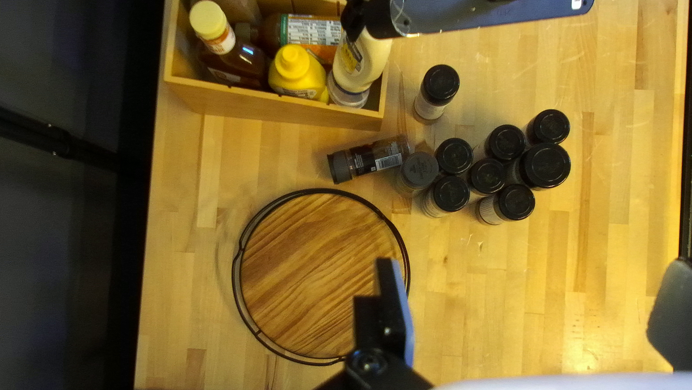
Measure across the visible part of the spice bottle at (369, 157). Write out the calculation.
Real size ≈ 11.4 cm
Opposite edges: (330, 170), (409, 146)
Size in the image = √((409 − 330)² + (170 − 146)²) = 83 px
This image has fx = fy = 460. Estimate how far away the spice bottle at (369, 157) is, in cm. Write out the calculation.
Distance = focal length × real size / size in the image = 460 × 11.4 / 83 = 63.2 cm
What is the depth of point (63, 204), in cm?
73.0
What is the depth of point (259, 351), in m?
0.670
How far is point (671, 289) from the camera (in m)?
0.142
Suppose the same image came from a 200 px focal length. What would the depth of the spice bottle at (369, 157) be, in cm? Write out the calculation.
Distance = focal length × real size / size in the image = 200 × 11.4 / 83 = 27.5 cm
